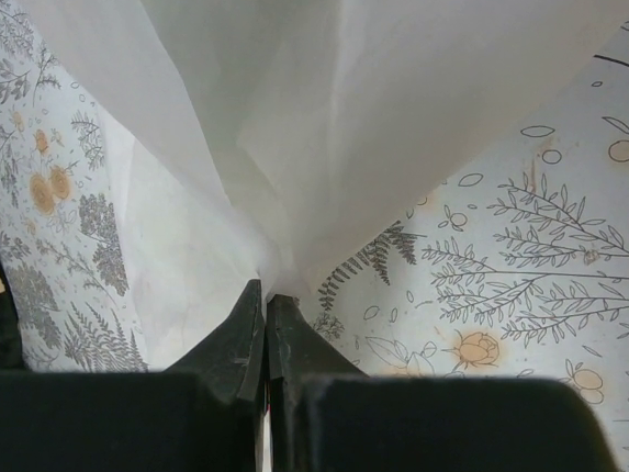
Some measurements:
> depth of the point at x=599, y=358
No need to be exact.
Depth: 21 cm.
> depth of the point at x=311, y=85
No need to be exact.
Depth: 19 cm.
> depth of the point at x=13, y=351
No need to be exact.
Depth: 56 cm.
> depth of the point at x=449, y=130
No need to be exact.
Depth: 19 cm.
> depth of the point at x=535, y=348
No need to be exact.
Depth: 22 cm.
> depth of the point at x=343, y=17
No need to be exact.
Depth: 18 cm.
